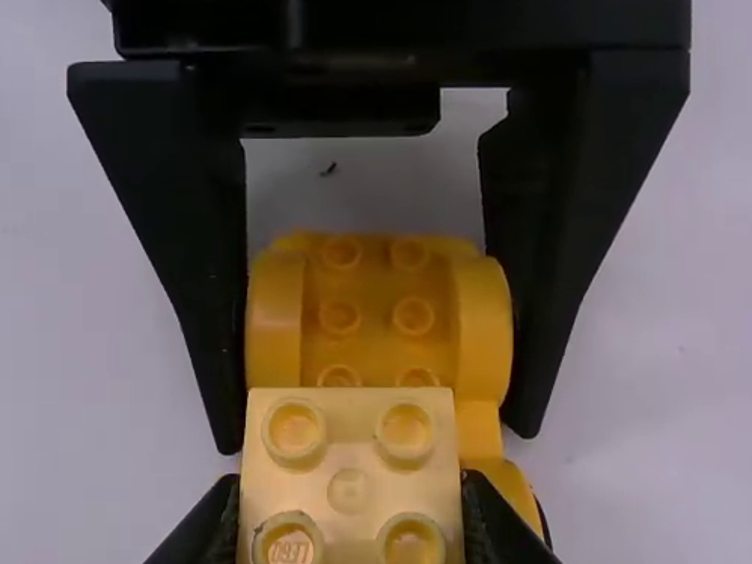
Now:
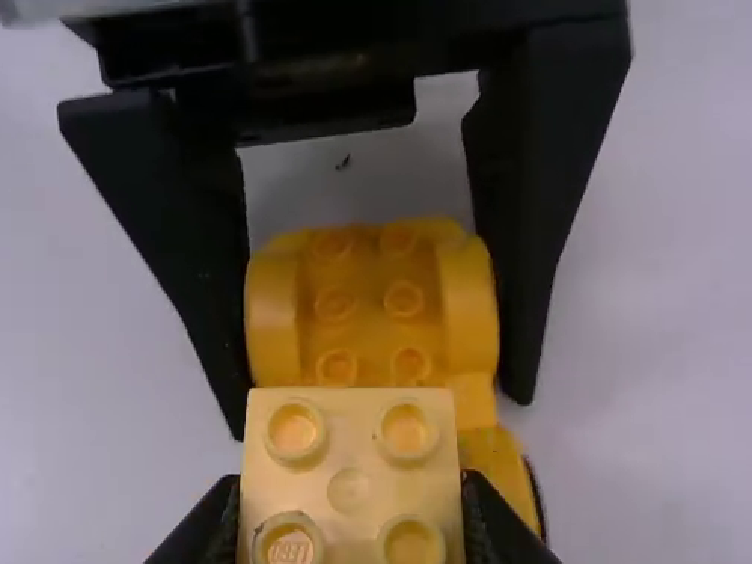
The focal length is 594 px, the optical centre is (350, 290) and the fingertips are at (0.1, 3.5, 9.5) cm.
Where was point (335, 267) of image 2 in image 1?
[343, 276]
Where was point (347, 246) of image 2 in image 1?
[356, 255]
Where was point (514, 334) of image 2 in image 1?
[528, 361]
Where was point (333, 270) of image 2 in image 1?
[341, 279]
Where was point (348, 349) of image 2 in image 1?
[352, 364]
